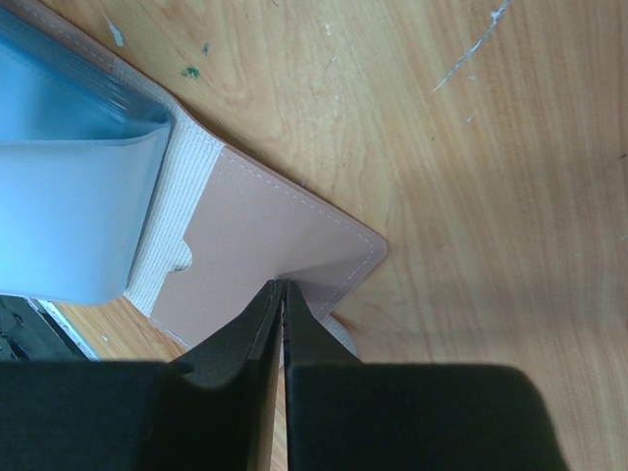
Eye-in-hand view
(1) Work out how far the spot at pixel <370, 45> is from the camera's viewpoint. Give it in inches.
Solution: 4.0 inches
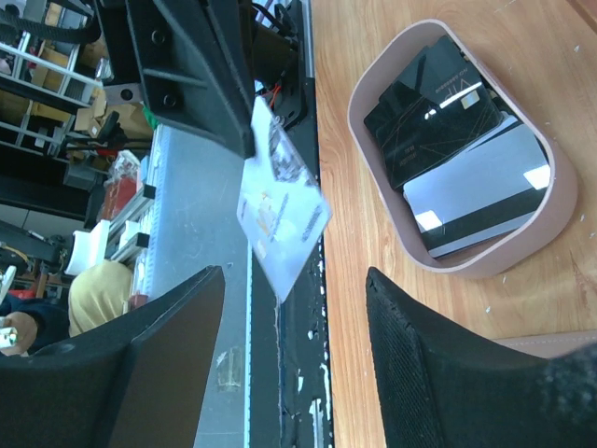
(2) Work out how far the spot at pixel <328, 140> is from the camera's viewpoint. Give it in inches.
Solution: 16.5 inches
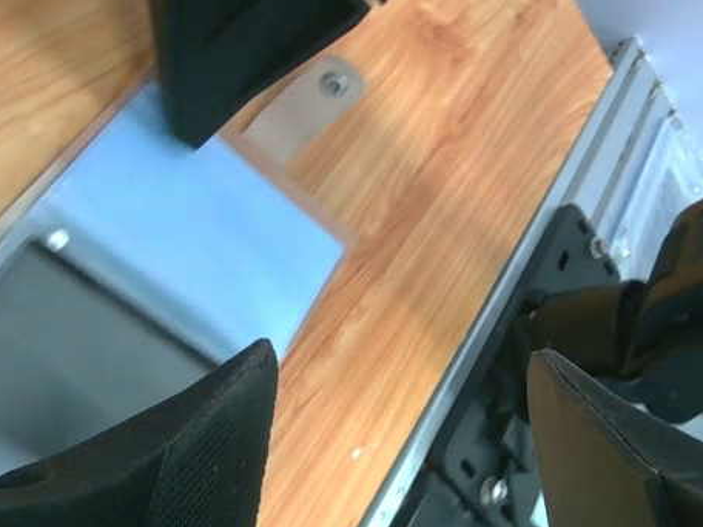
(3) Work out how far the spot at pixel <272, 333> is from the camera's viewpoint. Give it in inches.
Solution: 9.7 inches
